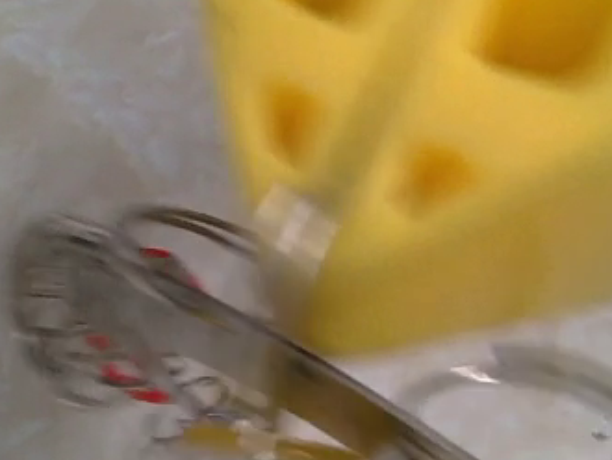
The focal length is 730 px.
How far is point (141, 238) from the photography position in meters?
0.330

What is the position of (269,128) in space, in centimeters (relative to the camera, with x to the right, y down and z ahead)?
(-0.3, -0.8, 6.1)

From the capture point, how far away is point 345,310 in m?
0.060

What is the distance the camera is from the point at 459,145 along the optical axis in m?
0.055

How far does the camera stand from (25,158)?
0.358m

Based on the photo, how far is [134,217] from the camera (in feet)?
1.104

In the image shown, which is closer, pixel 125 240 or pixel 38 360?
pixel 38 360

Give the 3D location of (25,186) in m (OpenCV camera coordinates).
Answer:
(-0.136, -0.021, 0.348)

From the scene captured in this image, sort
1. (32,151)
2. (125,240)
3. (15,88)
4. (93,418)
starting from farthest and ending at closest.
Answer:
(15,88)
(32,151)
(125,240)
(93,418)

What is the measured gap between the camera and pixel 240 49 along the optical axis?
0.061 meters

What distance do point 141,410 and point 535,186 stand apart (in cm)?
25.2

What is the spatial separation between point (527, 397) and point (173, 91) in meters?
0.232

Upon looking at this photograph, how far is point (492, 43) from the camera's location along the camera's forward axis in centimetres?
6.3

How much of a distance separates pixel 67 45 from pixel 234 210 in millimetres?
154

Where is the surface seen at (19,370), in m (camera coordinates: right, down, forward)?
(-0.117, 0.057, 0.291)

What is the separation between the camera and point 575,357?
296 mm

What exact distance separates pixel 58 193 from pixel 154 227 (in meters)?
0.053

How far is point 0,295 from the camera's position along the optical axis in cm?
31.1

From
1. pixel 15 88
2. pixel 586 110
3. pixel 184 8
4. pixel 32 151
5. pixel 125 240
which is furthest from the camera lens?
pixel 184 8

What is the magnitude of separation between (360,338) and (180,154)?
30.6 cm

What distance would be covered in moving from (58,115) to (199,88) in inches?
2.93

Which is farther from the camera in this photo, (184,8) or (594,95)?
(184,8)

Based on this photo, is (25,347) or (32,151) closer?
(25,347)
